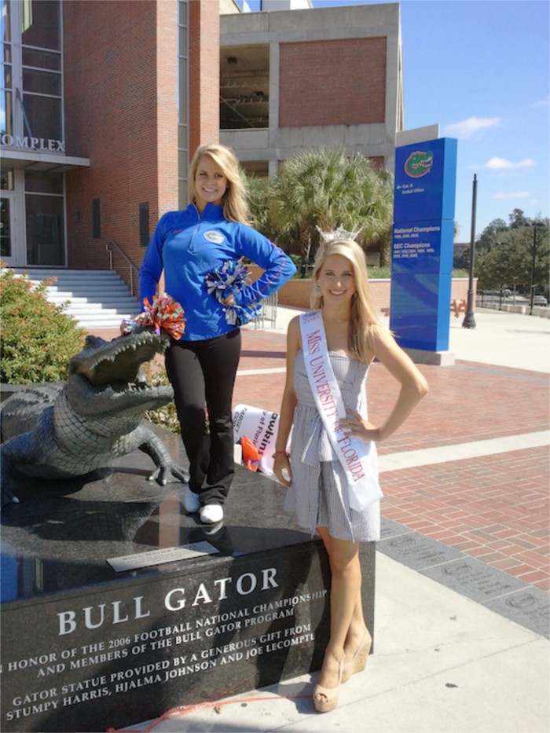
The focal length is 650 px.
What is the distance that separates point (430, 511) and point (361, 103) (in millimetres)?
34919

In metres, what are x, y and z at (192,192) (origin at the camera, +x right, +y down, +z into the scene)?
(-0.41, -0.86, 3.25)

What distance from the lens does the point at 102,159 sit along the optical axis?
77.1 feet

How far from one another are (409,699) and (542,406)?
7435 millimetres

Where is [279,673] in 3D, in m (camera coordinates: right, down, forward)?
(0.02, 1.38, 2.95)

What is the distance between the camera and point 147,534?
9.96 feet

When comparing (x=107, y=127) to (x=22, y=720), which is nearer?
(x=22, y=720)

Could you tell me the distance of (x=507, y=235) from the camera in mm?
50438

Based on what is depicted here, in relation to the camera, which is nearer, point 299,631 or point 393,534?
point 299,631

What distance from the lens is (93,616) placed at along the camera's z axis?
97.8 inches

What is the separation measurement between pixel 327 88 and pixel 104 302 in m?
22.1

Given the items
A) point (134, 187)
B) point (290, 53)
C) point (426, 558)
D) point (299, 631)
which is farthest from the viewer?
point (290, 53)

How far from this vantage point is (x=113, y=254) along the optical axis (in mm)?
23312

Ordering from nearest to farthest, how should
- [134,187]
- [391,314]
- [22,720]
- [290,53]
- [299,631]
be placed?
[22,720]
[299,631]
[391,314]
[134,187]
[290,53]

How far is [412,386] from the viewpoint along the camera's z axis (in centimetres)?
253

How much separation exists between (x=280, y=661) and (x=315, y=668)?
0.67 feet

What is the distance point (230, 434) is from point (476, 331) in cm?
2022

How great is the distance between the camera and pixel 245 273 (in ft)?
10.2

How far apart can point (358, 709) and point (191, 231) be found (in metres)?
2.23

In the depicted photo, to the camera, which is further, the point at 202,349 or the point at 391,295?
the point at 391,295

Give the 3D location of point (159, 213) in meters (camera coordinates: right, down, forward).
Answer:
(-3.64, -4.84, 20.69)

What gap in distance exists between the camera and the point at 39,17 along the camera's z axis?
25.4 metres

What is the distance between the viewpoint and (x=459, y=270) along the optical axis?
120 feet
